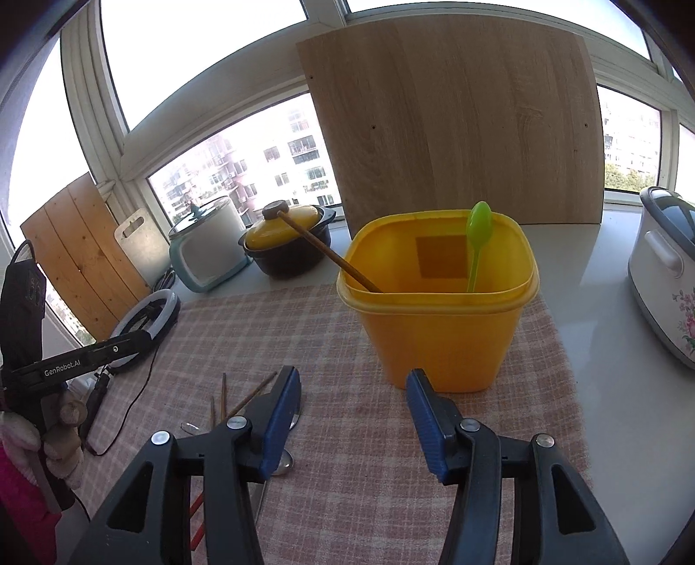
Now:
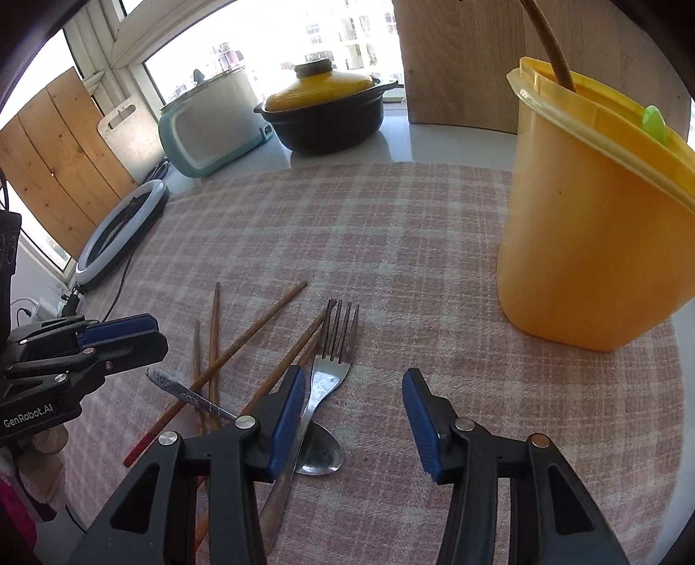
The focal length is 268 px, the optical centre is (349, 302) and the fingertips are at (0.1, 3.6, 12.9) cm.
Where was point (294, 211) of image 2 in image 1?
[269, 325]
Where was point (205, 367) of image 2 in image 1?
[218, 422]
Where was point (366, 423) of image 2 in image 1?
[307, 445]
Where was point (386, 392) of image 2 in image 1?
[318, 428]
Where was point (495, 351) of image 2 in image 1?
[382, 402]
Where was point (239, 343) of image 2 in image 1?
[238, 408]
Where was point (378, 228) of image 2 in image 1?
[319, 335]
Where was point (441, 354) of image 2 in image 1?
[348, 406]
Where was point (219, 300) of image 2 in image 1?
[225, 384]
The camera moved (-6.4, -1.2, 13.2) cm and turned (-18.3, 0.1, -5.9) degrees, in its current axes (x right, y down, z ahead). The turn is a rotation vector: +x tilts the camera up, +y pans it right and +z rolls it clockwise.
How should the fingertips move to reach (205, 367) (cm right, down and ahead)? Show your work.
Same point in image 1: (218, 422)
Lens distortion: too large to triangulate
Depth ≈ 18.2 cm
Right of the camera ≈ -11.2 cm
Down from the camera ≈ 5.0 cm
From the fingertips = (right, down, depth) - fingertips = (-11.2, 5.0, 18.2) - (0.1, 3.6, 12.9) = (-11.3, 1.4, 5.3) cm
Between the fingers? no
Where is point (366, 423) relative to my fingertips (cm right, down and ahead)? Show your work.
Same point in image 1: (307, 445)
Lens distortion: too large to triangulate
Depth ≈ 14.2 cm
Right of the camera ≈ 1.0 cm
Down from the camera ≈ 6.9 cm
From the fingertips = (right, down, depth) - fingertips = (1.0, 6.9, 14.2) - (0.1, 3.6, 12.9) = (0.9, 3.3, 1.3) cm
Between the fingers? no
